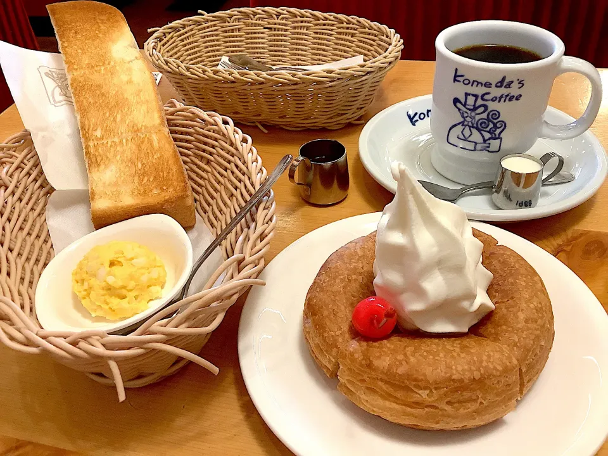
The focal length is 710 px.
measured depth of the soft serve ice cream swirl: 34.0 cm
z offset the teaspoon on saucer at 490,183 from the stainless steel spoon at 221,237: 6.6 cm
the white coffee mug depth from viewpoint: 43.5 cm
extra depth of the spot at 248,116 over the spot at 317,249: 12.5 cm
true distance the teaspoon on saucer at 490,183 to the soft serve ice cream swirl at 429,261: 13.8 cm
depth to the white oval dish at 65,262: 39.9 cm
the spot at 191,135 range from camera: 46.7 cm
